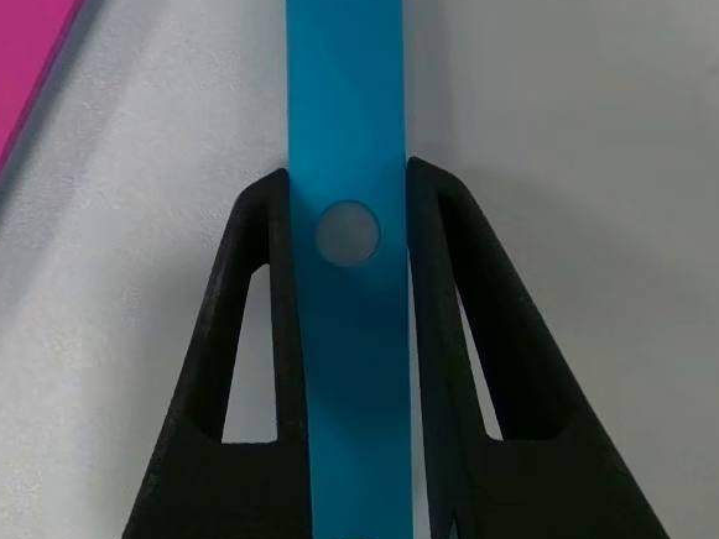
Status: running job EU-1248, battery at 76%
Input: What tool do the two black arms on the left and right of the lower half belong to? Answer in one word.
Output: Gripper
Input: What's the 3D distance the point at x=532, y=139 to the light-blue strip at x=345, y=58 in cm? Reply in plain English.
Output: It's about 3 centimetres.
Input: When you look at this picture and think about how far things are from the camera, which would you say is nearer, the point at x=319, y=377 or the point at x=522, y=455? Reply in plain English.
Output: Closer: the point at x=522, y=455
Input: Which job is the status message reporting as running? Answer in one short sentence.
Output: The running job is EU-1248.
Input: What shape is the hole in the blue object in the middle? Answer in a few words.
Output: A round circle
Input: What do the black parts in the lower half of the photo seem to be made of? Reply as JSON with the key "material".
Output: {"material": "plastic"}
